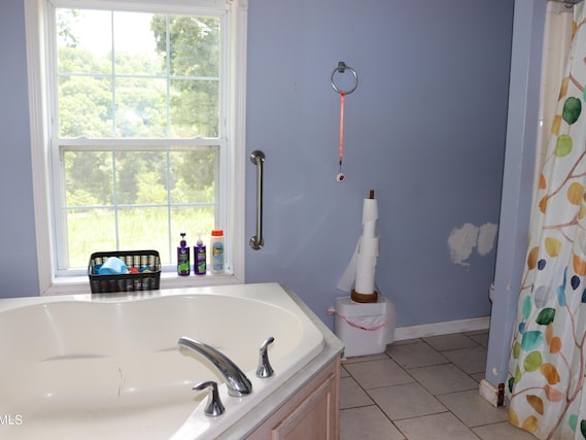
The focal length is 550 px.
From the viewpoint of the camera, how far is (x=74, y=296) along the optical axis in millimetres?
2520

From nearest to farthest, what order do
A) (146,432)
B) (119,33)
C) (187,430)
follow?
(187,430), (146,432), (119,33)

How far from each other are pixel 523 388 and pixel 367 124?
1533 mm

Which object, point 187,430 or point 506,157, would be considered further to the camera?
point 506,157

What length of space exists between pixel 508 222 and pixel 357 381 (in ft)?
3.60

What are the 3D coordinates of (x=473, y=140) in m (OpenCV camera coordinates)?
(1.07, -0.47, 3.29)

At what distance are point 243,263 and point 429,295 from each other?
1.22 m

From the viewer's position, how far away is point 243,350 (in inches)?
99.0

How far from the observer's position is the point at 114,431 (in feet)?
7.30

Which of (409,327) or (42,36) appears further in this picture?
(409,327)

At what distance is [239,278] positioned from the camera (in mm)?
2918

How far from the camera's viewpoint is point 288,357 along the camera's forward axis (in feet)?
6.33

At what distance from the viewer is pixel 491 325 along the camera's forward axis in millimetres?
2637

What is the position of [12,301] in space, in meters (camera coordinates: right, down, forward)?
(-1.23, 0.36, 2.44)

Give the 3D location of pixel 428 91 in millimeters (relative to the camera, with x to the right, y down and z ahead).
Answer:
(771, -730, 3130)

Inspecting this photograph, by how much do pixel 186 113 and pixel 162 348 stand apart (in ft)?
3.81

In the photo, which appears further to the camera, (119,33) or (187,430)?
(119,33)

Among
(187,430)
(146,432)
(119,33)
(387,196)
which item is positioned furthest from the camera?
(387,196)

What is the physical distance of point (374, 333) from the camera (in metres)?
3.08

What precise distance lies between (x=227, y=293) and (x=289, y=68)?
117 cm

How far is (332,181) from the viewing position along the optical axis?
9.91 ft

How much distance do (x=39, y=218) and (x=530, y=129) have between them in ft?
7.39

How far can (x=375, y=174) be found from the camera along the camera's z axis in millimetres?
3108
